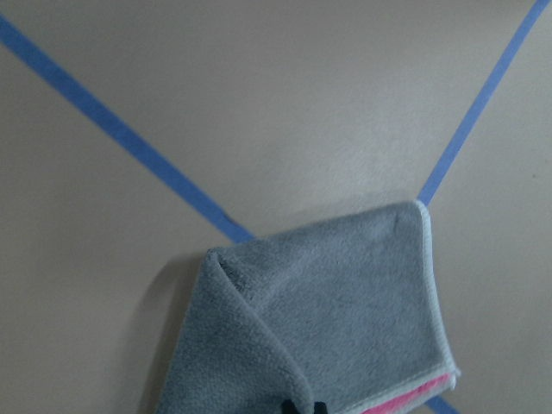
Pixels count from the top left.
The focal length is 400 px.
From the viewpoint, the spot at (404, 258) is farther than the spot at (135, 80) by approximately 4.4 centimetres.
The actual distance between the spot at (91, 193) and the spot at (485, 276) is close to 26.1 centimetres.
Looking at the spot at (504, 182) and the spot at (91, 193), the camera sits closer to the spot at (91, 193).
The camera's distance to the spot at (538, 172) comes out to 31.7 centimetres.
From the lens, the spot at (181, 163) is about 21.5 centimetres away.
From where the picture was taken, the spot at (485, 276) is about 28.5 centimetres away.
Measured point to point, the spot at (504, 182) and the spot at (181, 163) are 23.9 centimetres apart.
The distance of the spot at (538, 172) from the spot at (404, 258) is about 15.4 centimetres.
